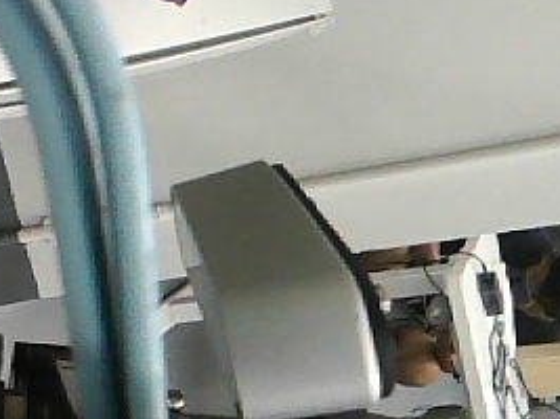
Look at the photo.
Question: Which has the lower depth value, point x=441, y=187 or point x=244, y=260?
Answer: Point x=244, y=260

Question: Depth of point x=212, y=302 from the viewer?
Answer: 0.176 m

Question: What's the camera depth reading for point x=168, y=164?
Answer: 1.391 m

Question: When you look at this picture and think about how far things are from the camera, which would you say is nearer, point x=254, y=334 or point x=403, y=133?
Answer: Point x=254, y=334

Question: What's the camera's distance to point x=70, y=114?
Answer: 0.090 m

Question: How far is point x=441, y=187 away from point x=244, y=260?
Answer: 1.144 m

